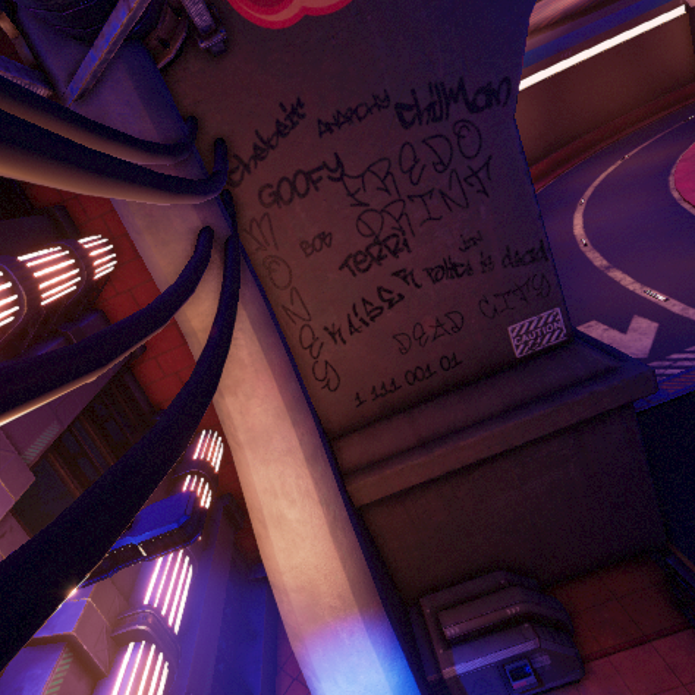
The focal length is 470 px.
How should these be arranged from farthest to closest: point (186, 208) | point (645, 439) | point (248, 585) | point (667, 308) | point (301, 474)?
point (667, 308) > point (645, 439) > point (248, 585) > point (301, 474) > point (186, 208)

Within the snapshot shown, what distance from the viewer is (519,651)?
759cm

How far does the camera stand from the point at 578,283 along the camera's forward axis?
21.5 meters

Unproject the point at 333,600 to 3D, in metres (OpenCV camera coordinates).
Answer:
(-0.18, 2.81, 5.37)

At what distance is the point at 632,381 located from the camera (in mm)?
7967

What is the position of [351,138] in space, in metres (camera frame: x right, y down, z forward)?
(0.03, -3.10, 6.84)

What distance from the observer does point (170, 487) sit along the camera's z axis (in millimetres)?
8609

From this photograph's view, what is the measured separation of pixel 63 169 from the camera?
1.45 metres

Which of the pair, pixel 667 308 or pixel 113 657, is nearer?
pixel 113 657

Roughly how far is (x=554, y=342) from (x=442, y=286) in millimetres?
2257

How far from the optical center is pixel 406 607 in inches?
372

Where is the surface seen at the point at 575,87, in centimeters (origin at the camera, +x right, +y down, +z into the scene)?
(2119, -2451, 4523)

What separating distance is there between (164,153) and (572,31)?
50.5 metres

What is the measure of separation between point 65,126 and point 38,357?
1241 millimetres

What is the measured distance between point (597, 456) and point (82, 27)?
9.62m

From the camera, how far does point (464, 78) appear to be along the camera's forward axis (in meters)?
6.77

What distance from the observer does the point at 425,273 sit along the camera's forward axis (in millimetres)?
7684

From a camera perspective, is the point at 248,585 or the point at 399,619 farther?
the point at 248,585

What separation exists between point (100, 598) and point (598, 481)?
8202mm

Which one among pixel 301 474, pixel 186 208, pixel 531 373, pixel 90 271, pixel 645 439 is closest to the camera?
pixel 186 208

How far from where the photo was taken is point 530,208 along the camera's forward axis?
7533mm

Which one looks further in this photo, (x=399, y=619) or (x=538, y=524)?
(x=538, y=524)

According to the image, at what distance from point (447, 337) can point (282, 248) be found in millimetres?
3159
